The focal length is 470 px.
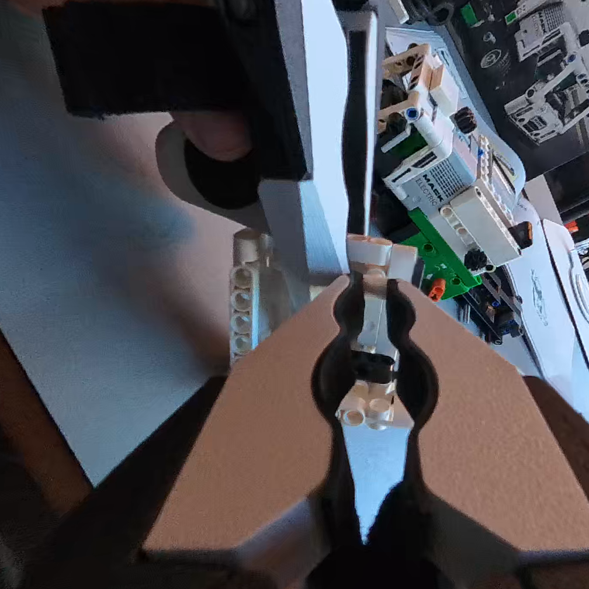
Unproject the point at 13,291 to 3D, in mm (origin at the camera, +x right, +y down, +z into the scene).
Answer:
(-71, 1, 141)

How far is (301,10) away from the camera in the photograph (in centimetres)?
10.6

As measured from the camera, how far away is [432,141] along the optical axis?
0.750ft

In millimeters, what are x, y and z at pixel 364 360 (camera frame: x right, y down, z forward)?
(24, 22, 148)

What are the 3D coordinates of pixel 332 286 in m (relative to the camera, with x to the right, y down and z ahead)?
(0.012, -0.001, 0.126)

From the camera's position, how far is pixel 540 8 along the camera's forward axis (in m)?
0.489

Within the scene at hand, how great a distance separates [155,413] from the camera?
0.500 ft

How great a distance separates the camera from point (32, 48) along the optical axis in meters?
0.174

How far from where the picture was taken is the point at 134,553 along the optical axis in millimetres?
66

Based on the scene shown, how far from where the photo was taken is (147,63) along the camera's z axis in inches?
4.66

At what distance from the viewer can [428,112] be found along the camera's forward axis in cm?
22.7

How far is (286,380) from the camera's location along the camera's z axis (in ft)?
0.311
